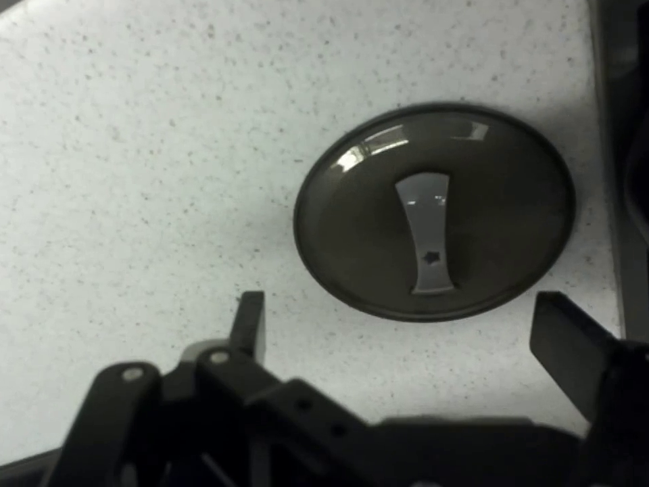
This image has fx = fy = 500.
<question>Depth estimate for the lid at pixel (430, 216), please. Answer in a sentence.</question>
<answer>The range from the camera to the lid at pixel (430, 216) is 19.2 centimetres.</answer>
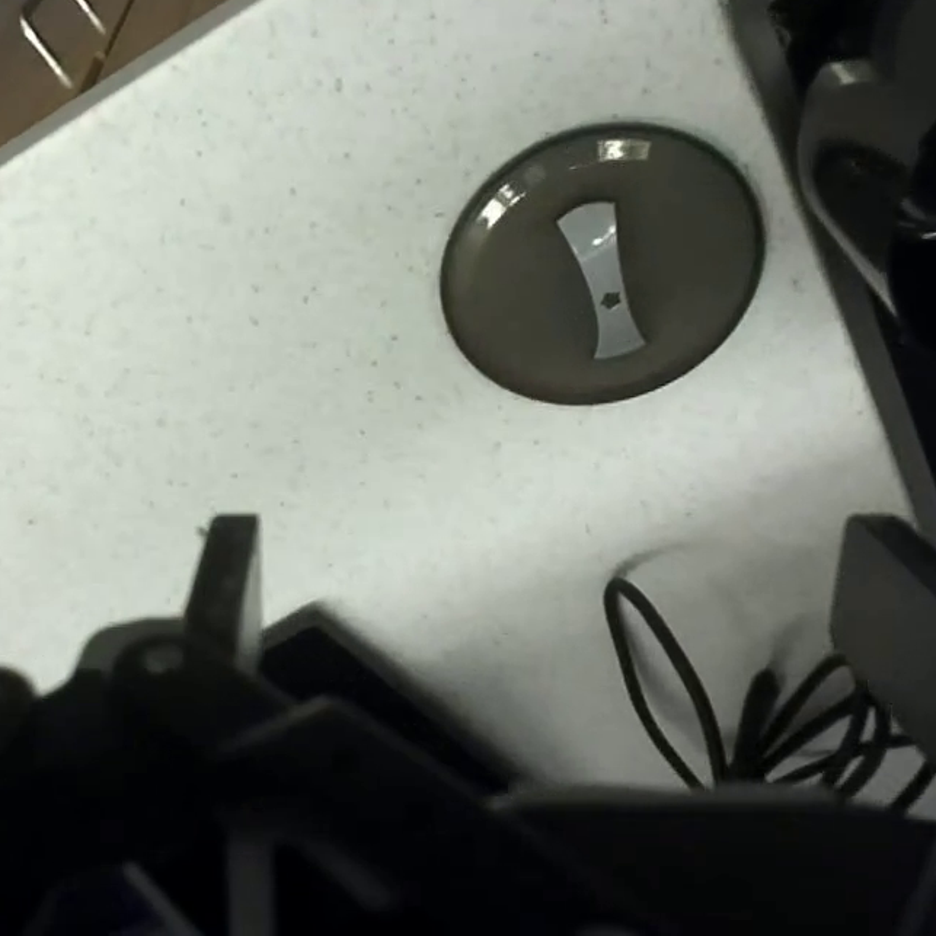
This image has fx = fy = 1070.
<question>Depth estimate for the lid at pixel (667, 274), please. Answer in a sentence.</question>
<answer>The range from the camera to the lid at pixel (667, 274) is 37.3 centimetres.</answer>
